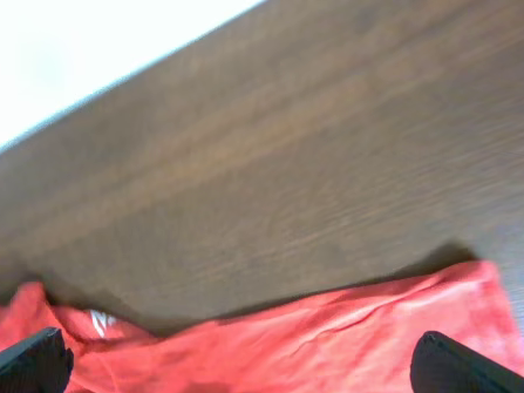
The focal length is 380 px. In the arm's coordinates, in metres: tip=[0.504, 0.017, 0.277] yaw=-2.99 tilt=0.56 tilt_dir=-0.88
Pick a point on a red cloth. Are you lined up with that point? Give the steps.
Red cloth: at (304, 361)
Where the gripper would land: (332, 260)
Gap right in the picture ≈ -0.026 m
Gap up in the picture ≈ -0.098 m
Picture right, in the arm's axes = (cos(yaw), sin(yaw)) = (cos(-2.99), sin(-2.99)) = (-0.989, -0.151)
Picture up, in the arm's axes = (-sin(yaw), cos(yaw)) = (0.151, -0.989)
Move = gap right · picture right + gap up · picture up = -0.026 · (-0.989, -0.151) + (-0.098) · (0.151, -0.989) = (0.011, 0.101) m
Target = tip + move = (0.504, 0.017) + (0.011, 0.101) = (0.515, 0.118) m
Length of the move = √(0.011² + 0.101²) = 0.102 m
Lined up (within 0.02 m)? 0.102 ≥ 0.02, so no
